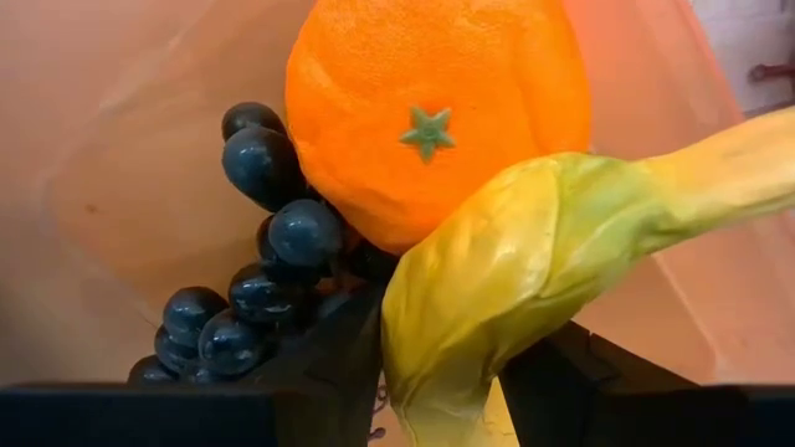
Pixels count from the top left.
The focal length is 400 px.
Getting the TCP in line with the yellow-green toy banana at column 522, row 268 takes 0.9 centimetres right and 2.7 centimetres up.
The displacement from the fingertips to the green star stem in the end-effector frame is 0.5 centimetres left, 4.6 centimetres up and 1.5 centimetres back.
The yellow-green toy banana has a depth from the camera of 6.4 centimetres.
